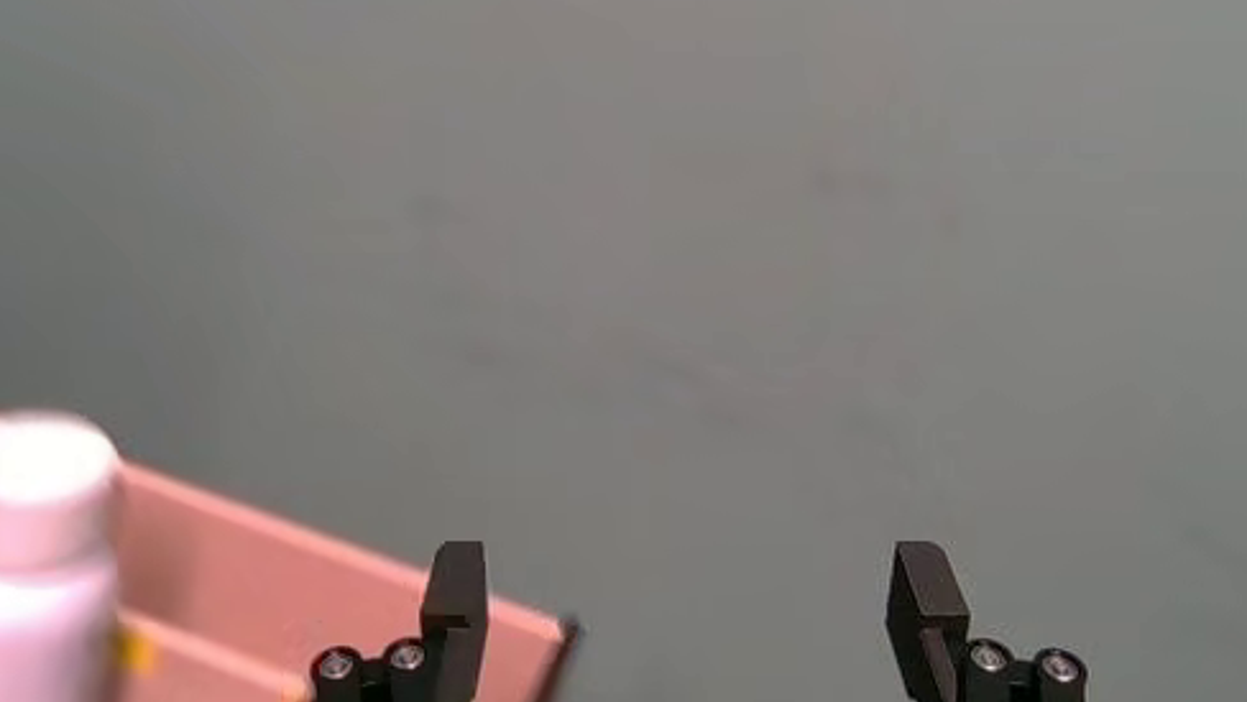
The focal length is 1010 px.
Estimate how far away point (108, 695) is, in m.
0.293
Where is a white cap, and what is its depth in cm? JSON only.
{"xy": [31, 470], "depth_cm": 23.8}
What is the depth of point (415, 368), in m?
0.481
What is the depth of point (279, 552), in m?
0.335
